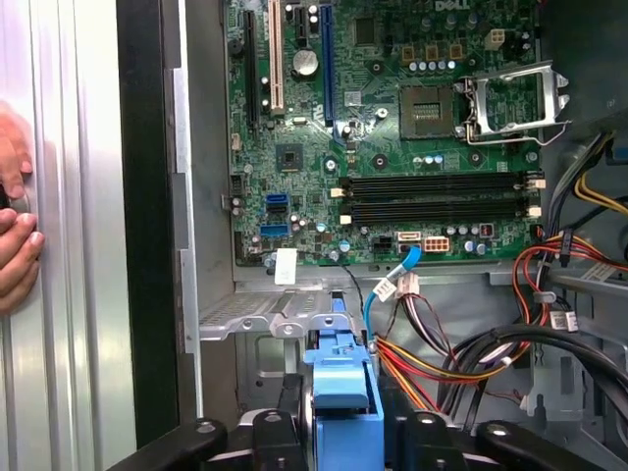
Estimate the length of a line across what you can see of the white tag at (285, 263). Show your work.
Physical size ≈ 2.4 cm
Edges: (284, 283), (287, 248)
Size in the image = √((287 - 284)² + (283 - 248)²) = 35 px
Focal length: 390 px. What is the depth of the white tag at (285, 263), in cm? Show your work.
Distance = focal length × physical size / size in the image = 390 × 2.4 / 35 = 26.7 cm
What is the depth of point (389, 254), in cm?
30.8
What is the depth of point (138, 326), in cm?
15.8
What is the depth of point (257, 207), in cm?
31.1
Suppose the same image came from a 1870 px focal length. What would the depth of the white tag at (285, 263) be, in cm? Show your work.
Distance = focal length × physical size / size in the image = 1870 × 2.4 / 35 = 128.2 cm
